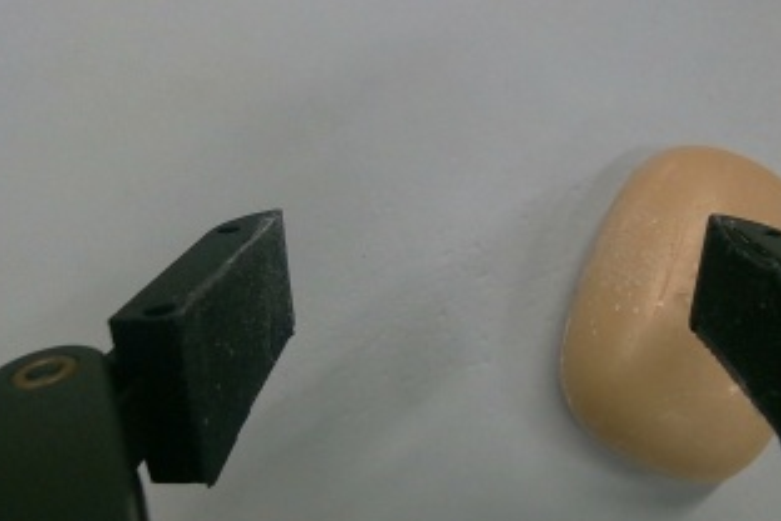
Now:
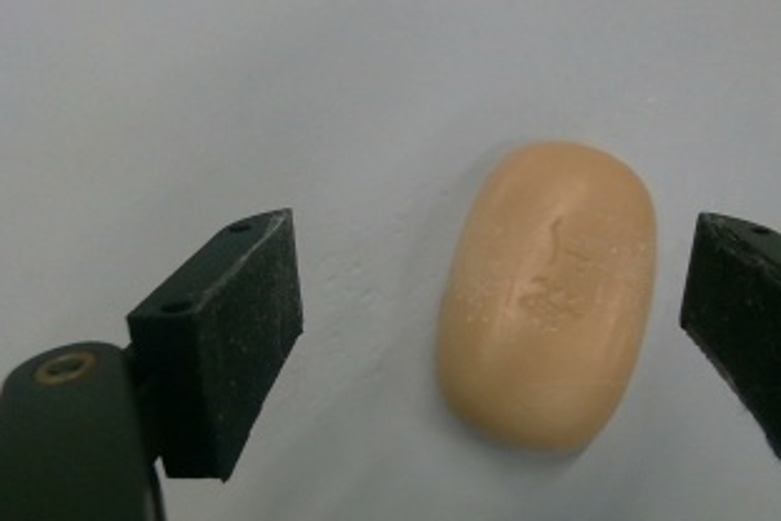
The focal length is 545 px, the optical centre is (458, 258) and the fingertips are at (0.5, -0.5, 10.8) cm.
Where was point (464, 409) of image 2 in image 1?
[592, 414]
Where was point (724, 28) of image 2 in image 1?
out of view
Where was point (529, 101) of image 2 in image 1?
[667, 112]
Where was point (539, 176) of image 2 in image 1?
[685, 176]
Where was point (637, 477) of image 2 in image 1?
out of view
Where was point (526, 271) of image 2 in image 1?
[684, 266]
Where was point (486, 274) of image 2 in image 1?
[639, 263]
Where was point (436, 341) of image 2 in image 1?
[565, 333]
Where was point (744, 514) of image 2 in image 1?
out of view
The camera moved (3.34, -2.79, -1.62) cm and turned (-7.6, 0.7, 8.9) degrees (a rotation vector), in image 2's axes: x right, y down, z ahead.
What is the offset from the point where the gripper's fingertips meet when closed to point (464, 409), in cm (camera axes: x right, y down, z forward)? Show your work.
In image 1: (592, 414)
Lens distortion: small
Without the rotation = (592, 414) rotated by (7.6, -0.7, -8.9) degrees = (598, 317)
Shift in x = 598 - 464 = 134 px
Pixels from centre = 598 - 458 = 140 px
Depth = (focal length * move right - pixels from centre * move ahead) / shift = (545 * 3.34 - 140 * (-1.62)) / 134 = (1820.3 - (-226.8)) / 134 = 2047.1 / 134 = 15.3 cm
Right of the camera = (x - centre x) * depth / focal length = (464 - 458) * 15.3 / 545 = 0.2 cm
Down from the camera = (y - centre y) * depth / focal length = (409 - 258) * 15.3 / 545 = 4.2 cm
Offset = (right, down, depth) - fingertips = (0.2, 4.2, 15.3) - (0.5, -0.5, 10.8) = (-0.3, 4.7, 4.5) cm
Is that point where the fingertips would close? no
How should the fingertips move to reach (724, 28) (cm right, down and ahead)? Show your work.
In image 1: out of view, so can't triangulate
Estimated depth: about 20.4 cm
Right of the camera: about 10.1 cm
Down from the camera: about -8.7 cm
Offset = (right, down, depth) - fingertips = (10.1, -8.7, 20.4) - (0.5, -0.5, 10.8) = (9.6, -8.2, 9.6) cm
Is that point where the fingertips would close? no
